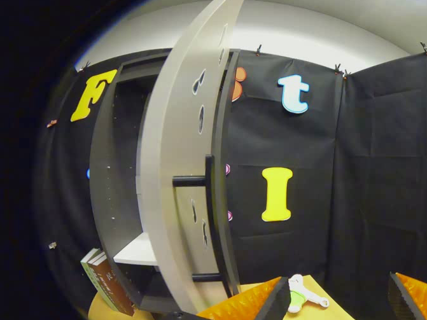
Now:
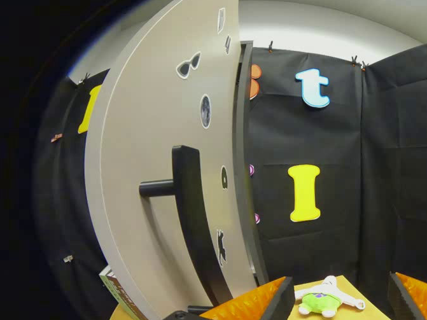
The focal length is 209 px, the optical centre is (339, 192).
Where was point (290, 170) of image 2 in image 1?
[264, 171]
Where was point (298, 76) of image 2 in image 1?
[280, 81]
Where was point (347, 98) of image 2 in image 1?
[325, 106]
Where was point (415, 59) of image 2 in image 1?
[395, 71]
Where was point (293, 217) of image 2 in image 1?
[264, 216]
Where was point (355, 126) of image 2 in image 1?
[330, 133]
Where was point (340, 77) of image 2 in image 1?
[320, 85]
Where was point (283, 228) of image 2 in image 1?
[254, 227]
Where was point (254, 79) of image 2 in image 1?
[238, 82]
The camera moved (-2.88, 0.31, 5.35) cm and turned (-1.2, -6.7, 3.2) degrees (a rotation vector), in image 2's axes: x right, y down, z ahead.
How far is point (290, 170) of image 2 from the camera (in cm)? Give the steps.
Match in image 1: (264, 171)
Lens distortion: too large to triangulate
Estimated depth ~ 111.9 cm
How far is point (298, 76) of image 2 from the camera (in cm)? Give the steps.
Match in image 1: (280, 81)
Lens distortion: too large to triangulate
Estimated depth ~ 104.8 cm
